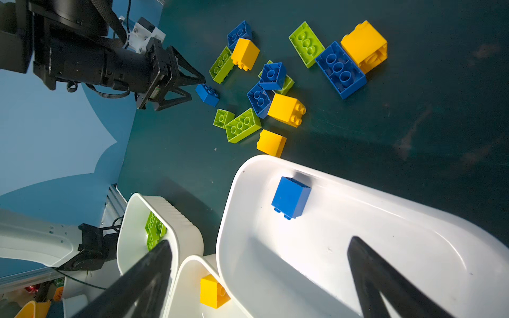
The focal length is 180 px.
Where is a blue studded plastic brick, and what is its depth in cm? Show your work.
Pixel: (345, 75)
Opposite edges: (326, 48), (356, 90)
Apparent size = √((356 - 326)² + (90 - 48)²) = 52 px
True size ≈ 6.8 cm
Distance = focal length · true size / apparent size = 180 · 6.8 / 52 = 23.5 cm
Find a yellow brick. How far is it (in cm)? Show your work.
Pixel: (364, 44)
Opposite edges: (353, 31), (380, 63)
Apparent size = √((380 - 353)² + (63 - 31)²) = 42 px
True size ≈ 4.8 cm
Distance = focal length · true size / apparent size = 180 · 4.8 / 42 = 20.6 cm
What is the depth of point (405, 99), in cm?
19.6
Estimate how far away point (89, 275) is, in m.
0.671
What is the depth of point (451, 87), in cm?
17.6
